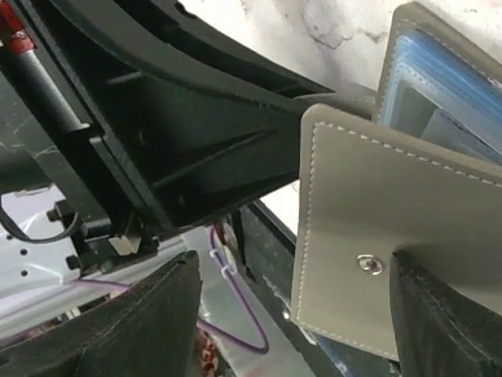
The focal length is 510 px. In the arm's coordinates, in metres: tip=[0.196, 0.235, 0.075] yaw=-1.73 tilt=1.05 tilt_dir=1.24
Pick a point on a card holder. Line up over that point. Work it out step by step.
Card holder: at (488, 224)
Where the gripper would land: (319, 250)
Gap right in the picture ≈ 0.034 m
Gap up in the picture ≈ 0.025 m
Picture right, in the arm's axes = (cos(yaw), sin(yaw)) = (cos(-1.73), sin(-1.73)) = (-0.159, -0.987)
Picture up, in the arm's axes = (-sin(yaw), cos(yaw)) = (0.987, -0.159)
Move = gap right * picture right + gap up * picture up = 0.034 * (-0.159, -0.987) + 0.025 * (0.987, -0.159) = (0.019, -0.038) m
New position = tip + move = (0.196, 0.235) + (0.019, -0.038) = (0.215, 0.197) m
Length of the move = sqrt(0.019^2 + (-0.038)^2) = 0.042 m
Lined up before moving (within 0.02 m)? 0.042 >= 0.02, so no
